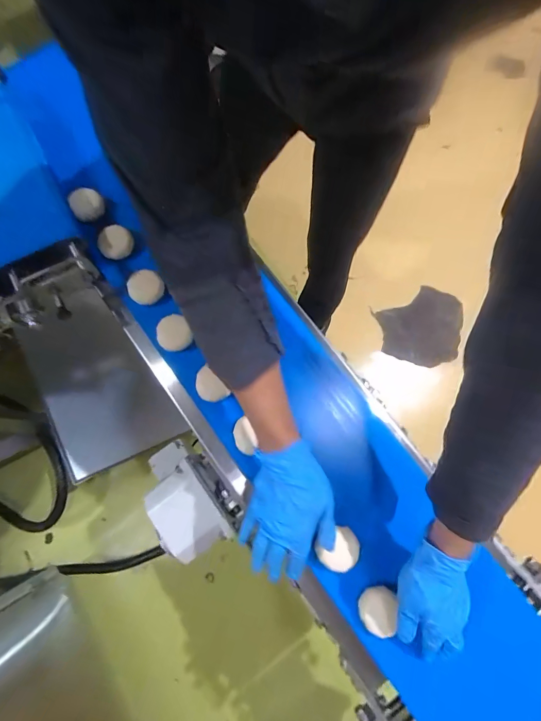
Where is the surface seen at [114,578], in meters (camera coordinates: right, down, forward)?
(-0.478, 0.666, 1.098)

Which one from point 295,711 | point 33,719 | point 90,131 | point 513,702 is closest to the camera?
point 513,702

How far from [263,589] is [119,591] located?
1.435 feet

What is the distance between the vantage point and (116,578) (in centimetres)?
109.9

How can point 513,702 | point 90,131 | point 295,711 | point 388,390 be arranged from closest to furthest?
point 513,702 < point 90,131 < point 295,711 < point 388,390

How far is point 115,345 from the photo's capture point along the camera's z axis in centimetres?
108.3

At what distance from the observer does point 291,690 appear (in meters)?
1.01

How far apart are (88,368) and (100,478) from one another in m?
0.35

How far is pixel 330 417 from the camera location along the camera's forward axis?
0.54 metres

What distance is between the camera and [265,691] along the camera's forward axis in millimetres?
1005

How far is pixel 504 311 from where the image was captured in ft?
0.87

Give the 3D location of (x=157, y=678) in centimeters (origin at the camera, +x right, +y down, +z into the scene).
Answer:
(-31.3, 88.4, 99.7)

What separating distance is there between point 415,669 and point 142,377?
3.046 feet

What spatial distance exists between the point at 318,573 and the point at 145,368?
0.82 metres

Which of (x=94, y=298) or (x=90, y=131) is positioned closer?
(x=90, y=131)

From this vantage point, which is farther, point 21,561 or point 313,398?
point 21,561

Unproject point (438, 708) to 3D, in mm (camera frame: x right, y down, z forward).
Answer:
(211, 438, 452)

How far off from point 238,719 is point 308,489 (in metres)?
1.05

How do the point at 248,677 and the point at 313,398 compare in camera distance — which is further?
the point at 248,677

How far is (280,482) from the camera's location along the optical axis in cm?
39.1

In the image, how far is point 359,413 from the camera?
21.25 inches

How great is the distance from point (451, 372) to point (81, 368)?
1.18 m

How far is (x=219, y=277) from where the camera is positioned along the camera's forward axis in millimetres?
314
